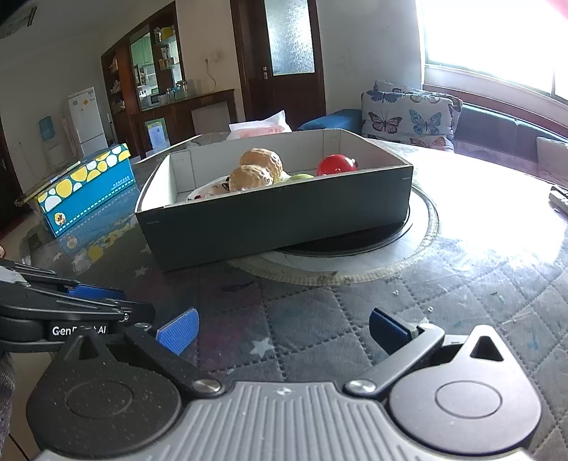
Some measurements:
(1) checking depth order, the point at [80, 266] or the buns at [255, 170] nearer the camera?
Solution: the buns at [255, 170]
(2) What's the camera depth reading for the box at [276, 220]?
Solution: 243 mm
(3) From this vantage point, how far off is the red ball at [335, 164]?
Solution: 286 mm
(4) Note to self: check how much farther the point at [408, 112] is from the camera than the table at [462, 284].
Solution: 1135 mm
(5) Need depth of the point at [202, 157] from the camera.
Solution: 369 mm
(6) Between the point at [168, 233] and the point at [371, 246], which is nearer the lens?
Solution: the point at [168, 233]
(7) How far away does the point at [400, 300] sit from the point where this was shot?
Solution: 195 mm
